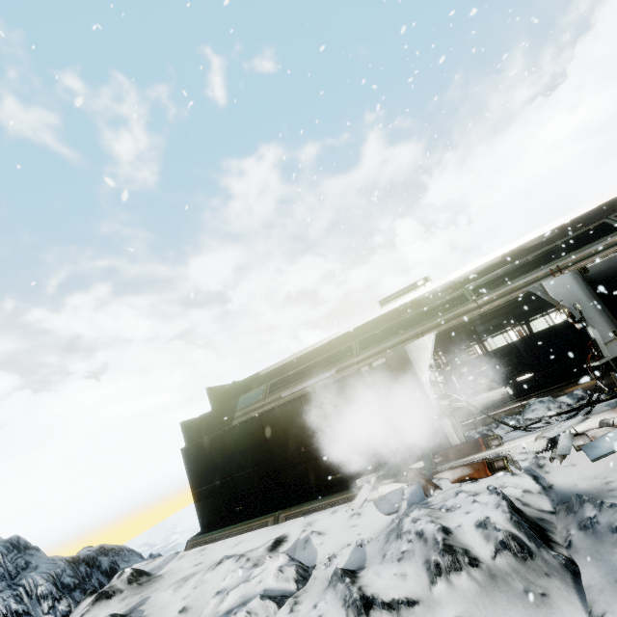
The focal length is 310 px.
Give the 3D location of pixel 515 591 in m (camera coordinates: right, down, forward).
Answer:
(2.33, 3.19, 3.48)

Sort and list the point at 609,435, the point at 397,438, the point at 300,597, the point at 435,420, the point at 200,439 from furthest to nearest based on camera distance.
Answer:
the point at 200,439
the point at 397,438
the point at 435,420
the point at 609,435
the point at 300,597

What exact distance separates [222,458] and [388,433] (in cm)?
563

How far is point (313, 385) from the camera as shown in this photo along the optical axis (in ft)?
31.5

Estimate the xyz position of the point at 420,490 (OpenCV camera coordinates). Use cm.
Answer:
(230, 372, 631)

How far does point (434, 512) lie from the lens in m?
4.82

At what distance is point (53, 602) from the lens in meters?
8.12

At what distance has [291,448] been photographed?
928 centimetres

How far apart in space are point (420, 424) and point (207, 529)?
777 centimetres

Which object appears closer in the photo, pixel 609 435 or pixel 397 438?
pixel 609 435

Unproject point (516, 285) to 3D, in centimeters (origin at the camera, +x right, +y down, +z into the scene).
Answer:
(527, -57, 782)

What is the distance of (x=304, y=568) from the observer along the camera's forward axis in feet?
17.8

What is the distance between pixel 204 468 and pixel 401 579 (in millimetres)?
8275

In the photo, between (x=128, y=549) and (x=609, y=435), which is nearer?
(x=609, y=435)

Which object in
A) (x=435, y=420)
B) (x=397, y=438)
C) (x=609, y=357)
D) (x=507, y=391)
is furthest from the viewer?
(x=507, y=391)

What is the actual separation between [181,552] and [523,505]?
9.79 meters

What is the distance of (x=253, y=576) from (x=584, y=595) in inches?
195

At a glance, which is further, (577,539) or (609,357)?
(609,357)

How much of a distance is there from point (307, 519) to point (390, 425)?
10.4 feet

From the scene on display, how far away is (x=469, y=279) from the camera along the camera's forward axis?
10.0m

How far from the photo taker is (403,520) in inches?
189

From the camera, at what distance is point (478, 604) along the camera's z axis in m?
3.50

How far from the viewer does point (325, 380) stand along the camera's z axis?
945 centimetres
